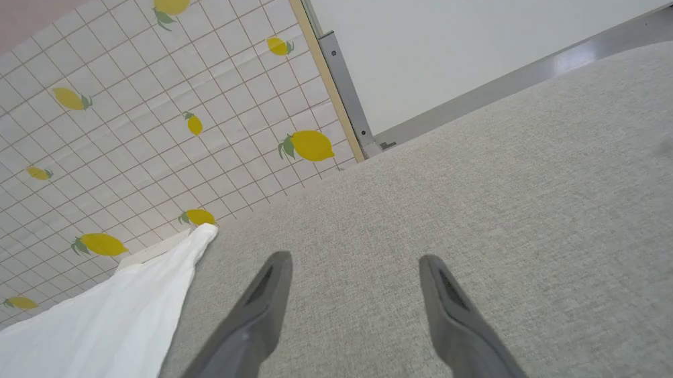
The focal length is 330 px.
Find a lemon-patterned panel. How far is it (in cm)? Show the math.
Location: (81, 127)
Edge pixels: (45, 27), (145, 245)
Size in pixels = √((145 − 45)² + (245 − 27)²) = 240 px
Real size ≈ 49.2 cm
Depth = focal length × real size / size in pixels = 330 × 49.2 / 240 = 67.7 cm
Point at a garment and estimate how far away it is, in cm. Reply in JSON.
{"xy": [48, 368], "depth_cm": 22.8}
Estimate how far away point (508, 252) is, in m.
0.154
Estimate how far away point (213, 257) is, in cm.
26.7
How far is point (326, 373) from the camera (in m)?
0.140
